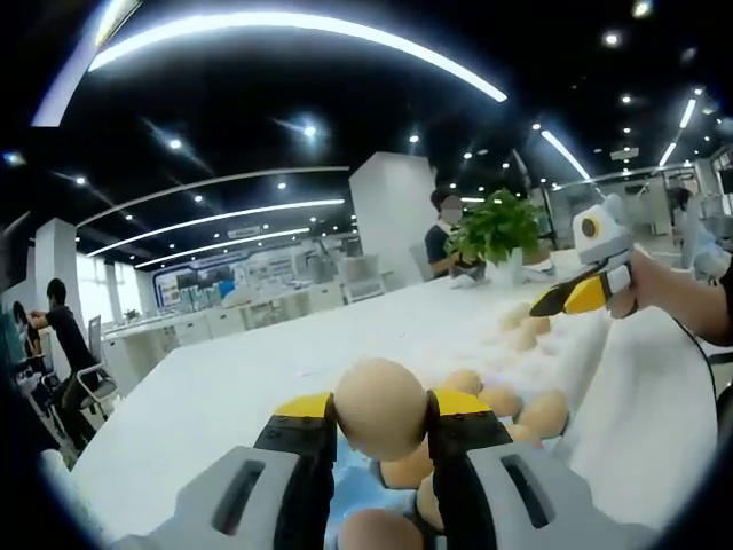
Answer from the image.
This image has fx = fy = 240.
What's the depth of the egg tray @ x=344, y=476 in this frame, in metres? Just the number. 0.126
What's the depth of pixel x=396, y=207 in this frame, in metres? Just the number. 3.446
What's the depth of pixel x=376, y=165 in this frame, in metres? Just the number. 3.453
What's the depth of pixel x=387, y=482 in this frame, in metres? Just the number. 0.114
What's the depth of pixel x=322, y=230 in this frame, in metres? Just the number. 5.322
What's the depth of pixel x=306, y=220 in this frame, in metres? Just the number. 5.221
